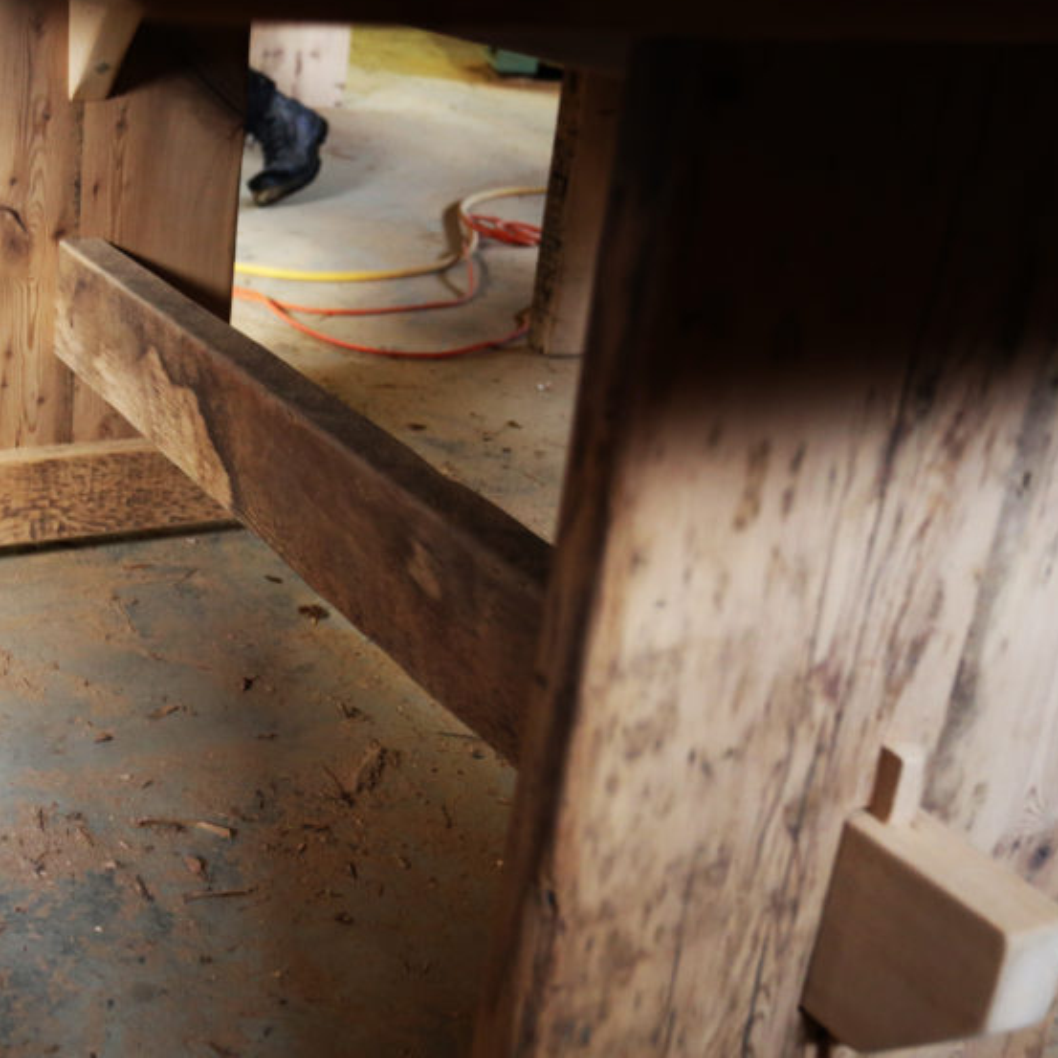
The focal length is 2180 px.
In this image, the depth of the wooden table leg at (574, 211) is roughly 3.75 m.
